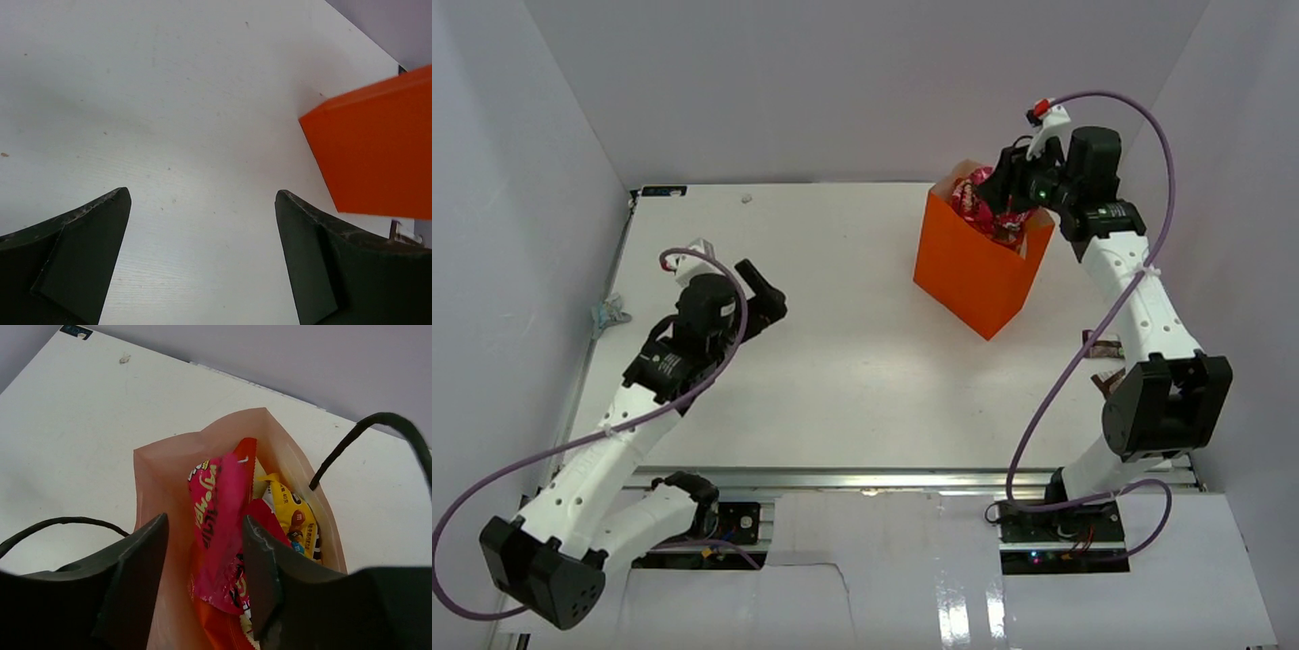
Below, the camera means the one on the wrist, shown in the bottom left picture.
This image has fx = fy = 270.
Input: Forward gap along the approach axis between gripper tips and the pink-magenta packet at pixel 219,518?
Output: 1.7 cm
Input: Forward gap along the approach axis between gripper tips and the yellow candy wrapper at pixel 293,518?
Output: 2.1 cm
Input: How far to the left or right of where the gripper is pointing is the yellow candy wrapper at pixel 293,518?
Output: 6.1 cm to the right
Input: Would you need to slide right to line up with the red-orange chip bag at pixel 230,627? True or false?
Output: True
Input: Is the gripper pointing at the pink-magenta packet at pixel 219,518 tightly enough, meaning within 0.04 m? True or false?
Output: True
